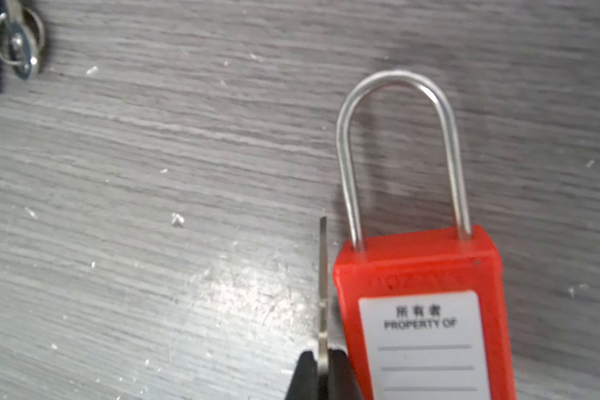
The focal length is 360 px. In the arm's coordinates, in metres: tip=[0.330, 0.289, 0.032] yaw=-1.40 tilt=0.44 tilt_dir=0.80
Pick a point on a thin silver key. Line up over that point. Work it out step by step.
Thin silver key: at (323, 284)
Where the gripper would land: (336, 332)
Error right in the picture ≈ -0.002 m
Error up in the picture ≈ 0.018 m
Picture right, in the arm's axes = (cos(yaw), sin(yaw)) = (cos(-1.40), sin(-1.40)) = (0.170, -0.985)
Picture up, in the arm's axes = (-sin(yaw), cos(yaw)) = (0.985, 0.170)
Move = error right · picture right + error up · picture up = -0.002 · (0.170, -0.985) + 0.018 · (0.985, 0.170) = (0.017, 0.005) m
Goal = tip + move = (0.330, 0.289) + (0.017, 0.005) = (0.347, 0.294) m
Distance to move = √(0.017² + 0.005²) = 0.018 m
Lined up to begin with (within 0.02 m)? 0.018 < 0.02, so yes
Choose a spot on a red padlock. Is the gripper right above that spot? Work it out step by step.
Red padlock: at (427, 339)
Where the gripper would land: (336, 332)
Error right in the picture ≈ 0.027 m
Error up in the picture ≈ 0.013 m
Picture right, in the arm's axes = (cos(yaw), sin(yaw)) = (cos(-1.40), sin(-1.40)) = (0.170, -0.985)
Picture up, in the arm's axes = (-sin(yaw), cos(yaw)) = (0.985, 0.170)
Move = error right · picture right + error up · picture up = 0.027 · (0.170, -0.985) + 0.013 · (0.985, 0.170) = (0.017, -0.024) m
Goal = tip + move = (0.330, 0.289) + (0.017, -0.024) = (0.347, 0.265) m
Distance to move = √(0.017² + (-0.024)²) = 0.029 m
Lined up (within 0.02 m)? 0.029 ≥ 0.02, so no
